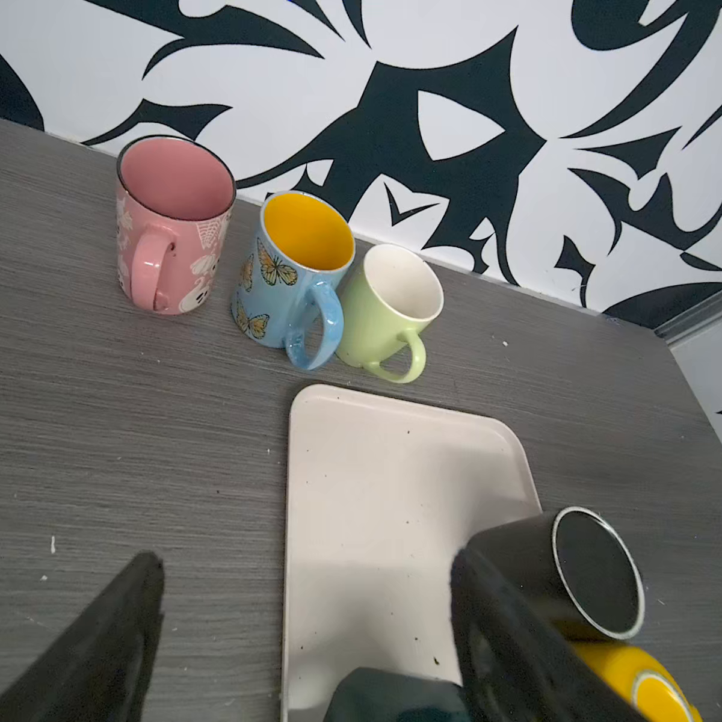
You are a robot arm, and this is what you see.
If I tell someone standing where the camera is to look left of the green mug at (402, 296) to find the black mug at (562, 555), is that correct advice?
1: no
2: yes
1
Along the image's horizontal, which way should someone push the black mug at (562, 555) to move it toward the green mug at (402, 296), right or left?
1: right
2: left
2
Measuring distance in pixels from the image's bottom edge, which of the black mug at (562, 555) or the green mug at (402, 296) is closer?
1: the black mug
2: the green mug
1
